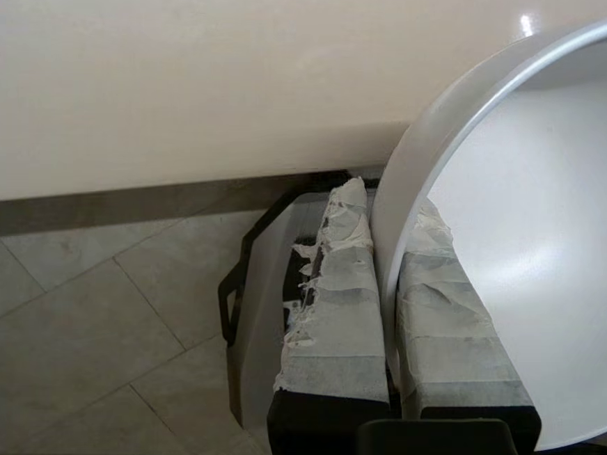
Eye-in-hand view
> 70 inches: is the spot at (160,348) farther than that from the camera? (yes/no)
No
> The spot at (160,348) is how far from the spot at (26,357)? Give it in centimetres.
Estimated: 33.0 centimetres.
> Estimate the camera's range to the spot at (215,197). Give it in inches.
I'd estimate 45.7 inches.
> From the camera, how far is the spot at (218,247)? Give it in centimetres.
The camera is 120.9 centimetres from the spot at (218,247).
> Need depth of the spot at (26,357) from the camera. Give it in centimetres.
About 123.6 centimetres.
